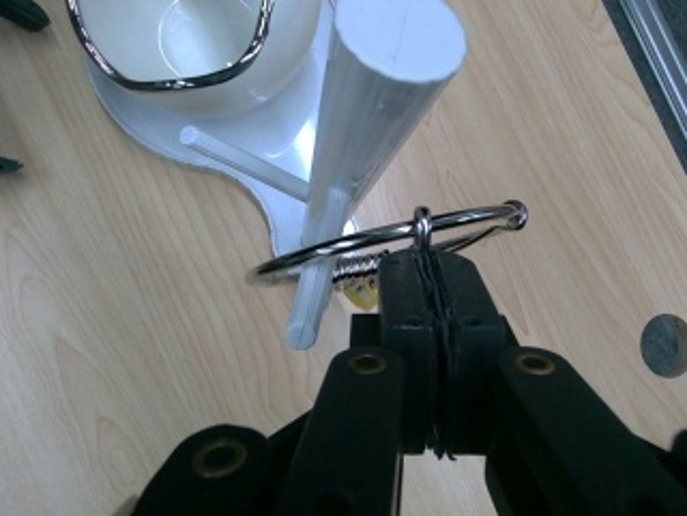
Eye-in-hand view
Prompt: I want to know how far pixel (527,67) is from the camera. (Unit: cm) Number only.
Response: 35.0

Prompt: I want to know how far pixel (602,484) is from the camera. (Unit: cm) Number only.
Response: 4.8

Prompt: I want to know how far pixel (494,259) is from the camera. (Unit: cm) Number only.
Response: 33.3

Prompt: I want to know how far pixel (215,175) is from the camera. (Unit: cm) Number only.
Response: 31.8

Prompt: I want to know how far pixel (655,463) is from the camera. (Unit: cm) Number only.
Response: 5.0

